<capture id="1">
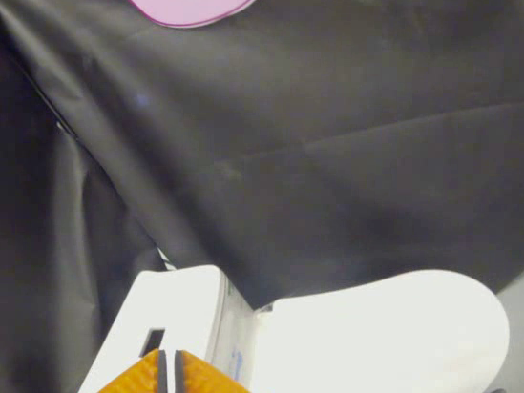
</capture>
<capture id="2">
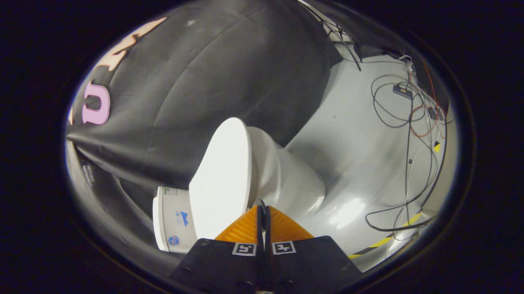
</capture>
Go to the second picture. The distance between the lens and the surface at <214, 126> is 46.7 cm.
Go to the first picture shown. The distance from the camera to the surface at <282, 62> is 46.6 cm.
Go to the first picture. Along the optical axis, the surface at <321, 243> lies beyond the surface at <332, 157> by 8.5 cm.
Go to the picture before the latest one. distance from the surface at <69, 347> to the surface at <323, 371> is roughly 44.0 cm
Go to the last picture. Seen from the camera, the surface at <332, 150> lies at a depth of 41.3 cm.
